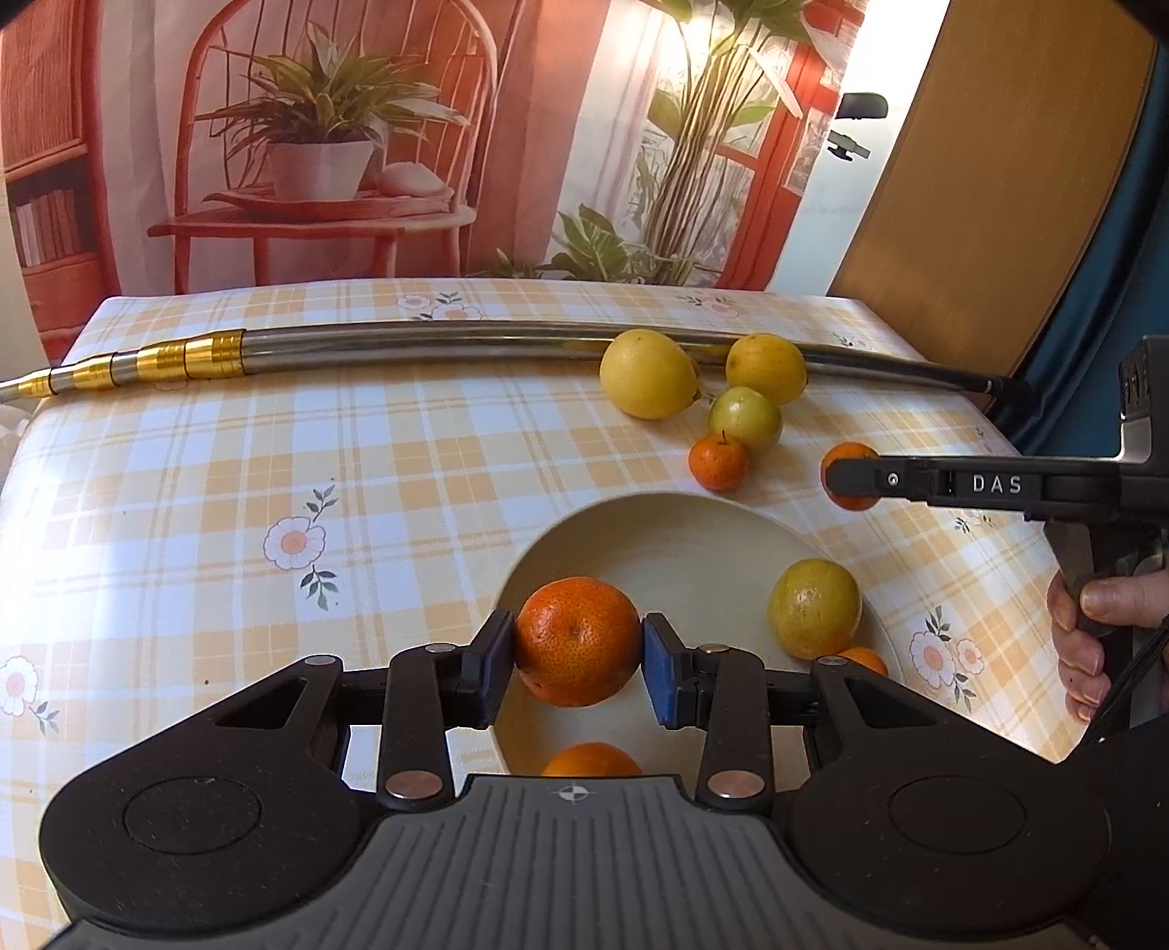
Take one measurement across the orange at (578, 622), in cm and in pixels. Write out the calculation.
Physical size ~ 3.5 cm
Edge pixels: (578, 576), (578, 706)
Size in pixels = 706 - 576 = 130 px
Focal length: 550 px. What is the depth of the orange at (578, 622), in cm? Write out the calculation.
Distance from the camera = focal length * physical size / size in pixels = 550 * 3.5 / 130 = 14.8 cm
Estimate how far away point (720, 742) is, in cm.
7.0
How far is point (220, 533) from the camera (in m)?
0.23
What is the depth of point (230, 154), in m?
0.49
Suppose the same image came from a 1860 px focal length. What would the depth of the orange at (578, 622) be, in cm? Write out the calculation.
Distance from the camera = focal length * physical size / size in pixels = 1860 * 3.5 / 130 = 50.1 cm
